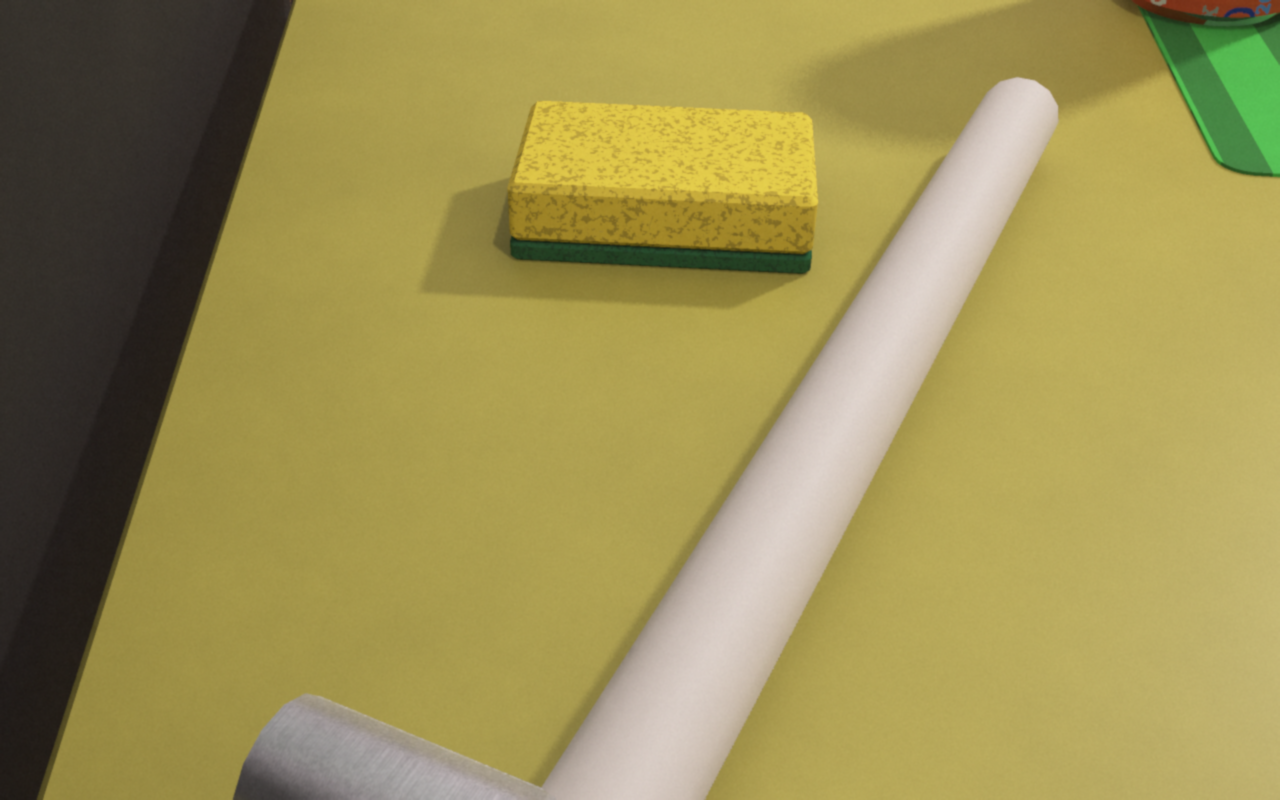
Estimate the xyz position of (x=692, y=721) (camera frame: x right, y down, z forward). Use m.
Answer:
(0.009, 0.054, 0.235)

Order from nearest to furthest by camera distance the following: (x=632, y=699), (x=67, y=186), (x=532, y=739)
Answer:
1. (x=632, y=699)
2. (x=532, y=739)
3. (x=67, y=186)

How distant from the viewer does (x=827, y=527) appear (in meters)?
0.280

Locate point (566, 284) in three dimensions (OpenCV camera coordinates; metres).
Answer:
(-0.020, -0.032, 0.385)

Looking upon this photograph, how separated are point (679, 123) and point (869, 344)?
0.121m

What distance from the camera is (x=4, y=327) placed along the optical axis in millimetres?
312

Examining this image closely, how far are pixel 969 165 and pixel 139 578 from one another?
24.5 centimetres

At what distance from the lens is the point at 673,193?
0.379 meters

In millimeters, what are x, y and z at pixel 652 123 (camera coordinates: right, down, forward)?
(4, -82, 411)

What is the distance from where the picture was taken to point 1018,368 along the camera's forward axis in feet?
1.172

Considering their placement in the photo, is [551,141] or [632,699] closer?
[632,699]

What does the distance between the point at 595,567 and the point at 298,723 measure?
0.276 ft

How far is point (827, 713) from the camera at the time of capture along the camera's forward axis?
10.49 inches

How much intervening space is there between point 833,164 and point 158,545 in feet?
0.802

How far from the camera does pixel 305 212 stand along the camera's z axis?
41.4 centimetres

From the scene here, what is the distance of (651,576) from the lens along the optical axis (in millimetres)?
295

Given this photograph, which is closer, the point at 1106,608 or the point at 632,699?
the point at 632,699

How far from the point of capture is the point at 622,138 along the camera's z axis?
40.3 cm

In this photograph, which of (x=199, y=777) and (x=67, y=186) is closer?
(x=199, y=777)

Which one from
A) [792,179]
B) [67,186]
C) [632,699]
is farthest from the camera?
[792,179]

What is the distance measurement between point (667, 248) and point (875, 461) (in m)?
0.112

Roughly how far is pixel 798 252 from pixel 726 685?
173mm

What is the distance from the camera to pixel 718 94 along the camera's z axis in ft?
1.586
